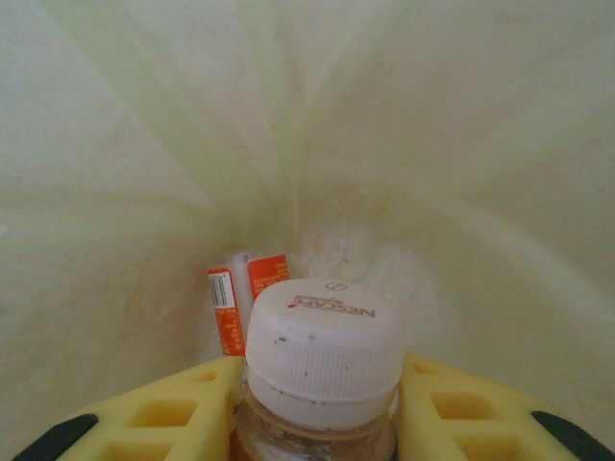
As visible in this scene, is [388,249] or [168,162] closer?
[168,162]

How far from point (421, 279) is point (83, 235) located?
0.755ft

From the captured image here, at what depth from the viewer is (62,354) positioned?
0.597 ft

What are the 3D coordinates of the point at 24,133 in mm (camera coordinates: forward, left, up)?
(111, 85, 29)

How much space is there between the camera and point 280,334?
66 millimetres

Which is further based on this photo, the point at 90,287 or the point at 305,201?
the point at 305,201

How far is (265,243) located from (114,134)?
0.515 feet

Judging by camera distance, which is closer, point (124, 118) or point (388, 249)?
point (124, 118)

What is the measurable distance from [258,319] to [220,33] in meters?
0.080

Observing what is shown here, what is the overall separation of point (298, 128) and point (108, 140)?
0.072 m

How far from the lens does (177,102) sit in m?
0.131

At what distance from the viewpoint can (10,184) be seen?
119mm

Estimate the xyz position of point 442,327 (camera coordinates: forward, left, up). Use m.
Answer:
(0.283, -0.101, -0.074)

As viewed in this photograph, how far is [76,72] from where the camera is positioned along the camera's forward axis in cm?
10.5

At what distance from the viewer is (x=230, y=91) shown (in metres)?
0.130

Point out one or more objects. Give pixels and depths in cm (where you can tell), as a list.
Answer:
- orange-labelled bottle (248,305)
- white-capped brownish plastic bottle (324,331): 6.5 cm

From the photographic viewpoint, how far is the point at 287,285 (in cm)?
8.3

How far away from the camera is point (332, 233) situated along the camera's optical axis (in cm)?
29.2
